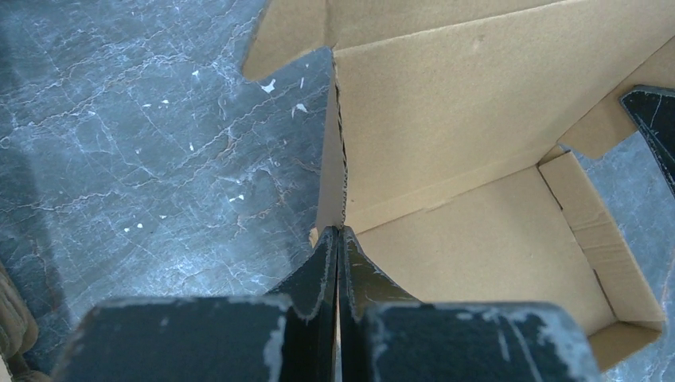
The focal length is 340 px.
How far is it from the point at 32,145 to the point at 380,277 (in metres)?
0.218

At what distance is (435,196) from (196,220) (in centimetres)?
16.1

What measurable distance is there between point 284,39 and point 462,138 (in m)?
0.121

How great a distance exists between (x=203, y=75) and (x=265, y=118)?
0.047 meters

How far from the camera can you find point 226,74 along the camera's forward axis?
0.731 feet

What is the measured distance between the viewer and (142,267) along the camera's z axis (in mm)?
202

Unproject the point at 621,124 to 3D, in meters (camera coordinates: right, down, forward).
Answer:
(0.175, -0.042, 0.214)

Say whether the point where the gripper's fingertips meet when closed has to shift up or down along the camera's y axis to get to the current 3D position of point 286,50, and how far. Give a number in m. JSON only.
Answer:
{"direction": "up", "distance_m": 0.058}

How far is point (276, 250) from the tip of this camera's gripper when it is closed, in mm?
86

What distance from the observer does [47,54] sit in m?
0.198

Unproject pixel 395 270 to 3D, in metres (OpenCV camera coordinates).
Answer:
(0.037, 0.055, 0.242)

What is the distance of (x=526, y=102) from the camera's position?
0.579ft

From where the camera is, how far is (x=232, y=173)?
219mm

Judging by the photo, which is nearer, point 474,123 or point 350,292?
point 350,292

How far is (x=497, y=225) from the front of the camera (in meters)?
0.268

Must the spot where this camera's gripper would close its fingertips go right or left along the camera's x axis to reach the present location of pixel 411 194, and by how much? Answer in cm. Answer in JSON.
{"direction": "right", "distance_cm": 4.7}

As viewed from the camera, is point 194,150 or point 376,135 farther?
point 194,150

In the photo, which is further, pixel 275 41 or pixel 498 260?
pixel 498 260

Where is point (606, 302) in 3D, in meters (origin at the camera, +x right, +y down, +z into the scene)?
(0.214, 0.090, 0.276)

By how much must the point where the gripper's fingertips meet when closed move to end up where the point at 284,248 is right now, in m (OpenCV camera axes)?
(-0.036, 0.018, 0.075)

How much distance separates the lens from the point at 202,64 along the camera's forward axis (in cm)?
22.0

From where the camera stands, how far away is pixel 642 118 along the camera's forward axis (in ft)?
0.636

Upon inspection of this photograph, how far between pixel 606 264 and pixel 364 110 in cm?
26.0

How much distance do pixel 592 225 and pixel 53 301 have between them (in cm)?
37.0

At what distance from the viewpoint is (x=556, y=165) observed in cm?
28.0

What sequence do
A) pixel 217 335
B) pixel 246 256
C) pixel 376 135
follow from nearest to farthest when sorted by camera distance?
pixel 217 335
pixel 376 135
pixel 246 256

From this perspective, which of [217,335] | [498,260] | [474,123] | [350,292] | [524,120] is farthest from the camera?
[498,260]
